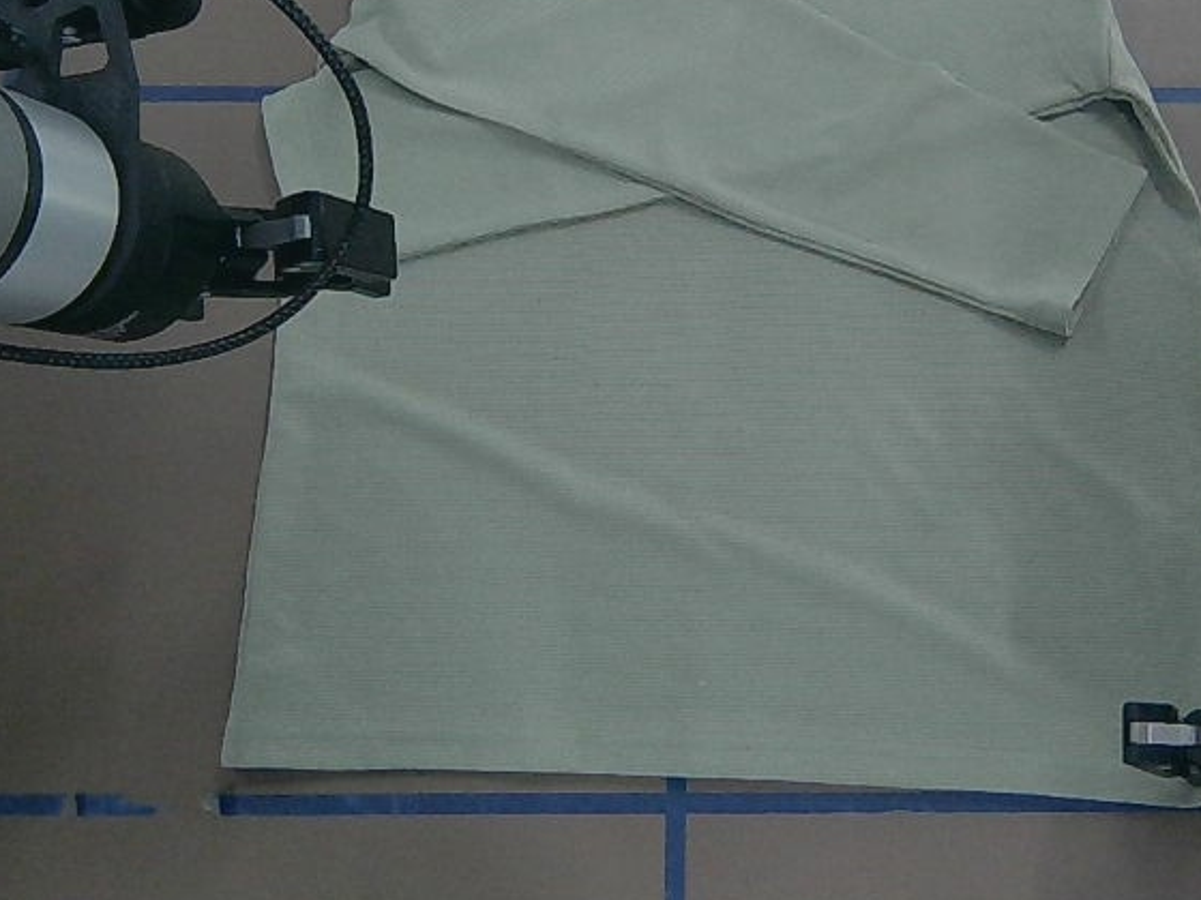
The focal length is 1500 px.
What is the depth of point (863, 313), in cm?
85.1
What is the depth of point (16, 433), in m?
0.824
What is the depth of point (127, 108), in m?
0.509
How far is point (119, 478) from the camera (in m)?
0.815
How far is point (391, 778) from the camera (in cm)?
76.1
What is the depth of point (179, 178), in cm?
53.6
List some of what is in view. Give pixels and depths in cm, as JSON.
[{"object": "olive green long-sleeve shirt", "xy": [749, 245], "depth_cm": 86.5}]
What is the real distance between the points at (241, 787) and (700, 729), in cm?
23.4
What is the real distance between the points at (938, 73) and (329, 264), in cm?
44.0
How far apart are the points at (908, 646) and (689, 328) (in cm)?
20.9
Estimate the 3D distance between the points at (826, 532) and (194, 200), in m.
0.397
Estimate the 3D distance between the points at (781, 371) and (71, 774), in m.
0.420
